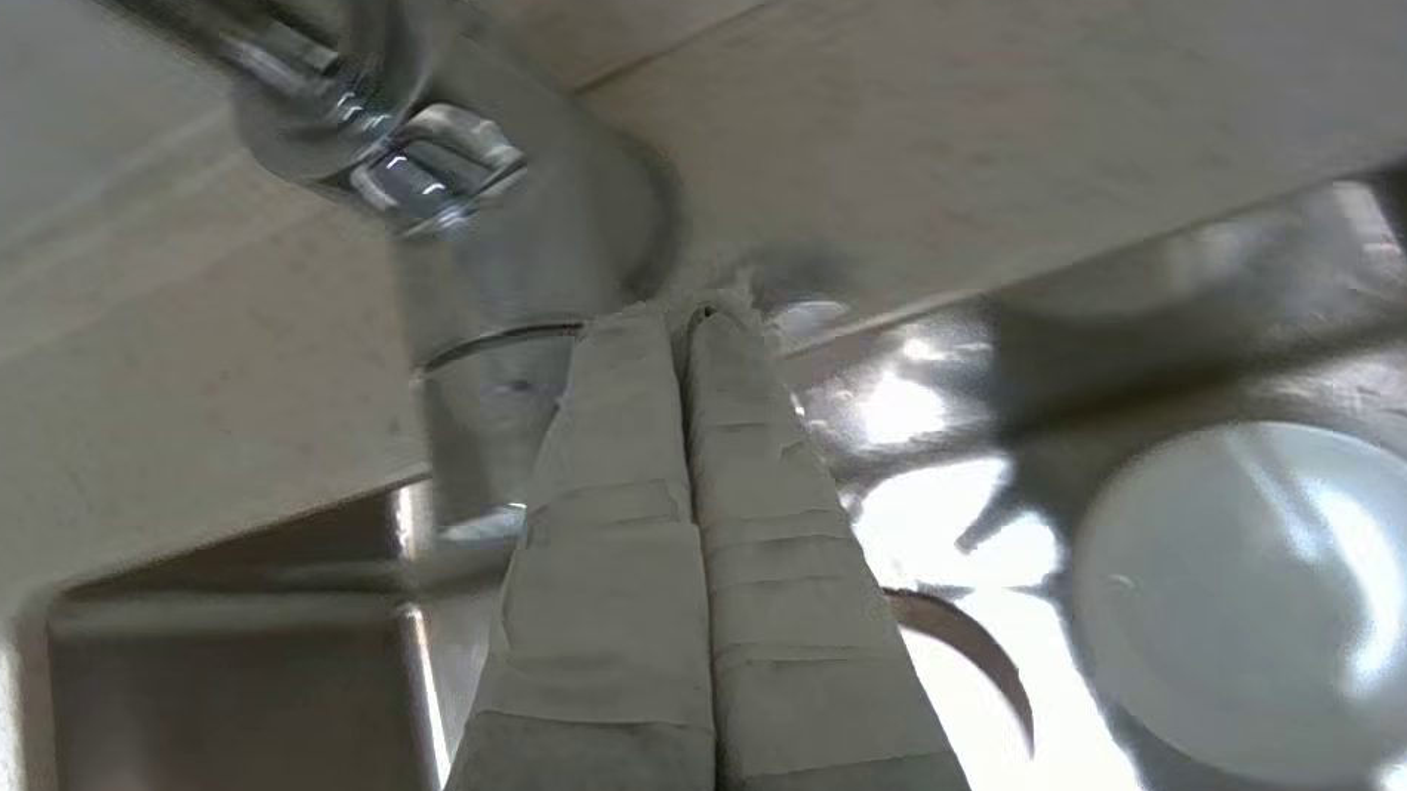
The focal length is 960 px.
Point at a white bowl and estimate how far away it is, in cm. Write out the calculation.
Position in the image: (1271, 603)
Edges: (1171, 747), (1389, 453)
Size in pixels = √((1389 − 1171)² + (747 − 453)²) = 366 px
Actual size ≈ 13.3 cm
Distance = focal length × actual size ÷ size in pixels = 960 × 13.3 ÷ 366 = 34.9 cm
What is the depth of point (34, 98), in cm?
27.7
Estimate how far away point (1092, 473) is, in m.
0.388
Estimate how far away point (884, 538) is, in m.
0.424
